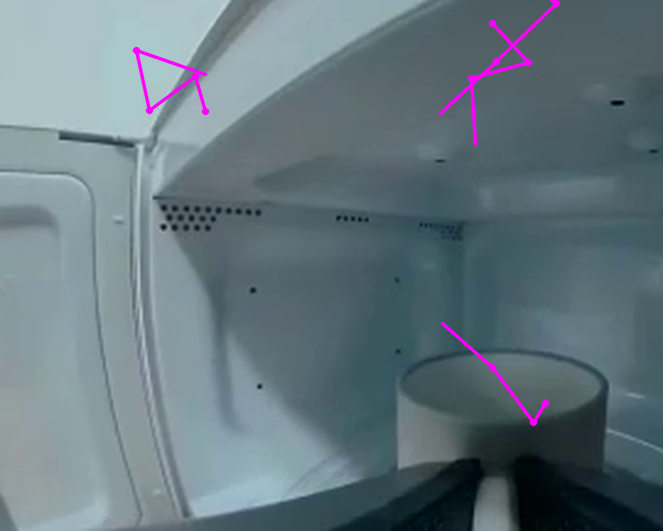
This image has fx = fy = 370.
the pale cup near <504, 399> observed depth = 114 mm
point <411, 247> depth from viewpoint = 329 mm
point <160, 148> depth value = 195 mm
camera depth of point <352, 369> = 303 mm
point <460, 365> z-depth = 138 mm
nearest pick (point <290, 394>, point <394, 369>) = Point <290, 394>
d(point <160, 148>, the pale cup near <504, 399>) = 196 mm
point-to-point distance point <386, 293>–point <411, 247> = 48 mm
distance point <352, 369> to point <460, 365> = 174 mm
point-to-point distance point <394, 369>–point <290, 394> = 99 mm
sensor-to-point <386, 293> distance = 319 mm
